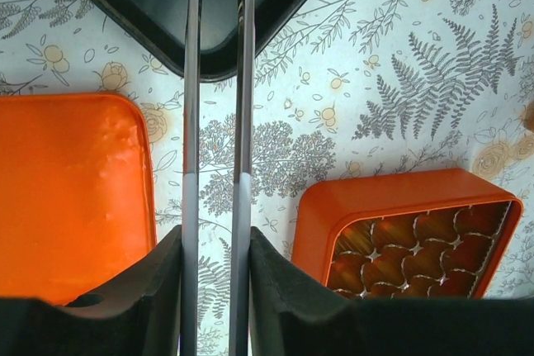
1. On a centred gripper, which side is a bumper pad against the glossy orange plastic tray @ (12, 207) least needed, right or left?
right
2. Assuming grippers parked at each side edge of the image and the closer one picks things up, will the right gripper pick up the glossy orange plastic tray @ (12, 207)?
no
